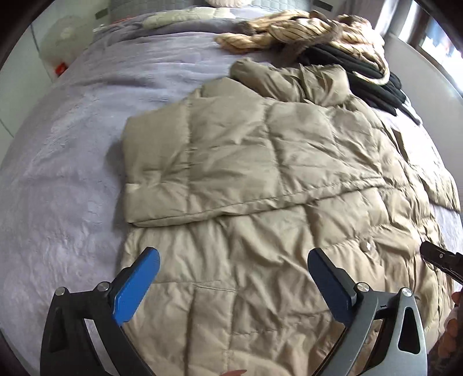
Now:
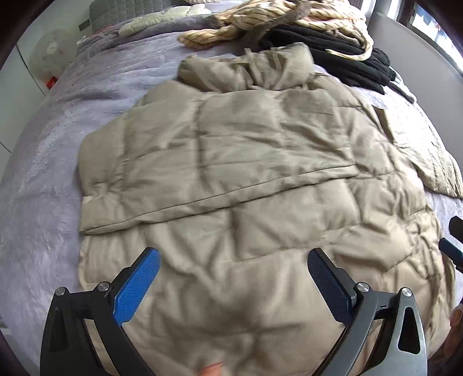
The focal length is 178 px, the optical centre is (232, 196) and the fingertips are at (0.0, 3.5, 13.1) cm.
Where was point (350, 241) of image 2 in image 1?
[385, 235]
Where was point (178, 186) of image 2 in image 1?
[264, 181]
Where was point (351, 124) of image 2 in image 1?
[379, 143]
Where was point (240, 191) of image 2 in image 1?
[315, 190]
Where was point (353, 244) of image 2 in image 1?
[387, 237]
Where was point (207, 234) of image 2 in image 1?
[291, 226]
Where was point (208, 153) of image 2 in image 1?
[287, 155]
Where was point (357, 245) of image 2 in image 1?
[390, 238]
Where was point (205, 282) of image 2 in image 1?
[297, 269]
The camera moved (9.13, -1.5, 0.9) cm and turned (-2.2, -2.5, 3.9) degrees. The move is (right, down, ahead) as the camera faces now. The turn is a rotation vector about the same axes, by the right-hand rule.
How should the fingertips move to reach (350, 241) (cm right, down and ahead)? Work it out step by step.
Match in image 1: (385, 235)
Lens distortion: too large to triangulate
Estimated depth ~ 14.9 cm
Right of the camera ~ 12.1 cm
Down from the camera ~ 4.6 cm
Offset = (right, down, depth) - fingertips = (12.1, 4.6, 14.9) - (0.0, 3.5, 13.1) = (12.1, 1.1, 1.8) cm
Between the fingers? no
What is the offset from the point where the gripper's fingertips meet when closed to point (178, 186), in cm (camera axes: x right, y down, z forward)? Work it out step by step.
Match in image 1: (264, 181)
Lens distortion: small
Without the rotation = (264, 181) rotated by (2.2, 2.5, -3.9) degrees = (271, 171)
Shift in x = 271 - 178 = 93 px
Pixels from centre = 271 - 232 = 39 px
Depth = (focal length * move right - pixels from centre * move ahead) / shift = (178 * 9.13 - 39 * 0.9) / 93 = (1625.14 - 35.1) / 93 = 1590.04 / 93 = 17.1 cm
Right of the camera ~ -5.4 cm
Down from the camera ~ -1.0 cm
Offset = (right, down, depth) - fingertips = (-5.4, -1.0, 17.1) - (0.0, 3.5, 13.1) = (-5.4, -4.5, 4.0) cm
Between the fingers? no
